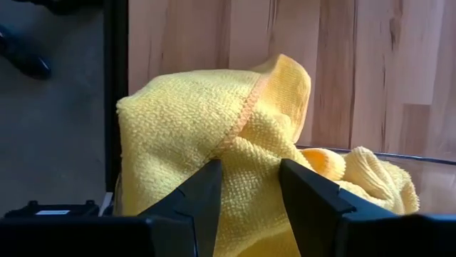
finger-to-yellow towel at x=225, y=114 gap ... 0.030 m
